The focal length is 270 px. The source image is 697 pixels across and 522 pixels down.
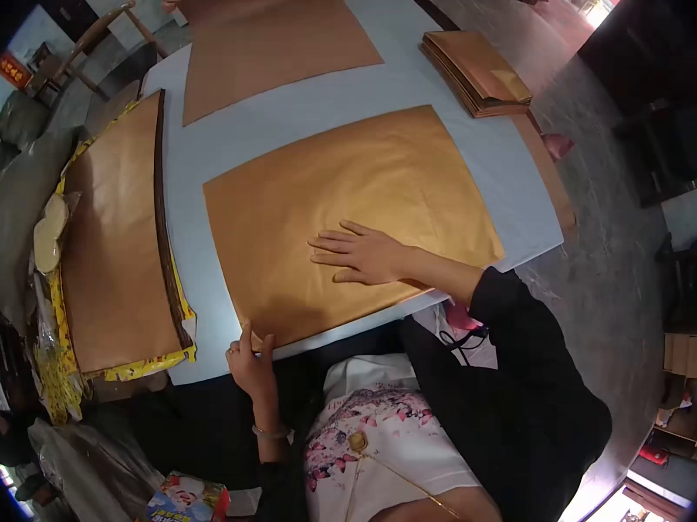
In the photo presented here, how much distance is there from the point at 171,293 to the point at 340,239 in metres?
0.347

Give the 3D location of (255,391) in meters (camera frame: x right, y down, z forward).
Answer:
(-0.152, 0.210, 0.377)

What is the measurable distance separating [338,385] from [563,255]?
1.211 metres

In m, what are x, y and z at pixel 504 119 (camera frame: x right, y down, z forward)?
(0.358, -0.330, 0.477)

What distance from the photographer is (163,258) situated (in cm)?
43.9

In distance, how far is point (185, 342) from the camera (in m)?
0.426

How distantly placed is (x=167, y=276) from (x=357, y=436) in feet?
1.447

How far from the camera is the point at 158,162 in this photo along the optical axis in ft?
1.551

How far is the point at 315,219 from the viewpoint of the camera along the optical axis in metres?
0.464

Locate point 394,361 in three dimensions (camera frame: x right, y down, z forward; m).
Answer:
(0.086, 0.188, 0.470)

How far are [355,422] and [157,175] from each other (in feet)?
2.016

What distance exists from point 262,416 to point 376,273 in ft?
1.002

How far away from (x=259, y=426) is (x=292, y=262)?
291mm

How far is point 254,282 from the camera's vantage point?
449mm

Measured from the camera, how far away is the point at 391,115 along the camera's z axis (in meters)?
0.464

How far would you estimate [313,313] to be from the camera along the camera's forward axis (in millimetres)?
454

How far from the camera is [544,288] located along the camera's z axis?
934mm

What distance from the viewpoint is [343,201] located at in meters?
0.468
